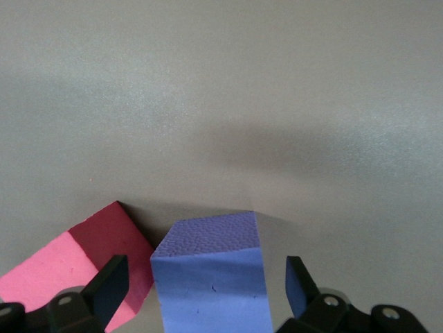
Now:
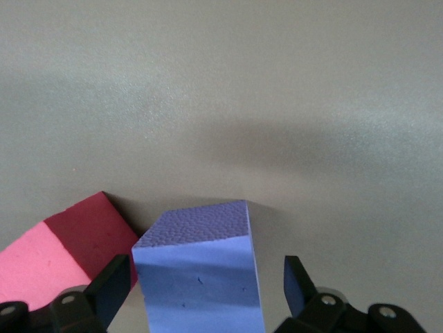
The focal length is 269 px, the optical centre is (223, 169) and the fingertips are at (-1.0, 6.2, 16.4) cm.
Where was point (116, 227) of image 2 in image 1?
[132, 237]
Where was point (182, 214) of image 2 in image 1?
[194, 224]
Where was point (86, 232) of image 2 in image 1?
[105, 241]
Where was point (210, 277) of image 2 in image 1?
[223, 285]
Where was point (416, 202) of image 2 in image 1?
[416, 215]
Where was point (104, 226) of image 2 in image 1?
[120, 235]
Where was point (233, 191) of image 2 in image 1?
[242, 200]
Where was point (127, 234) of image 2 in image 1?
[143, 244]
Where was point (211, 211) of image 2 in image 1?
[222, 221]
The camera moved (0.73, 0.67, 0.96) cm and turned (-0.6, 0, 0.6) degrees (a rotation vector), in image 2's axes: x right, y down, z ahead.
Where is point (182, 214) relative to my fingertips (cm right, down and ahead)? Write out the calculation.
In image 1: (194, 224)
Lens distortion: small
With the camera's turn undone = (194, 224) rotated by (0.6, 0, -0.6) degrees = (195, 221)
Shift in x = 195 − 182 = 13 px
Pixels from centre = 195 − 223 = -28 px
Depth = (focal length × move right − pixels from centre × move ahead) ÷ shift = (269 × 0.73 − (-28) × 0.96) ÷ 13 = (196.37 − (-26.88)) ÷ 13 = 223.25 ÷ 13 = 17.2 cm
Right of the camera = (x − centre x) × depth ÷ focal length = (182 − 223) × 17.2 ÷ 269 = -2.6 cm
Down from the camera = (y − centre y) × depth ÷ focal length = (214 − 169) × 17.2 ÷ 269 = 2.9 cm
Offset = (right, down, depth) − fingertips = (-2.6, 2.9, 17.2) − (-1.0, 6.2, 16.4) = (-1.6, -3.3, 0.8) cm
Between the fingers? no
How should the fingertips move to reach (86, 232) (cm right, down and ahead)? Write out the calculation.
In image 1: (105, 241)
Lens distortion: small
With the camera's turn undone = (105, 241) rotated by (0.6, 0, -0.6) degrees = (106, 239)
Shift in x = 106 − 86 = 20 px
Pixels from centre = 106 − 223 = -117 px
Depth = (focal length × move right − pixels from centre × move ahead) ÷ shift = (269 × 0.73 − (-117) × 0.96) ÷ 20 = (196.37 − (-112.32)) ÷ 20 = 308.69 ÷ 20 = 15.4 cm
Right of the camera = (x − centre x) × depth ÷ focal length = (86 − 223) × 15.4 ÷ 269 = -7.8 cm
Down from the camera = (y − centre y) × depth ÷ focal length = (232 − 169) × 15.4 ÷ 269 = 3.6 cm
Offset = (right, down, depth) − fingertips = (-7.8, 3.6, 15.4) − (-1.0, 6.2, 16.4) = (-6.8, -2.6, -1.0) cm
Between the fingers? no
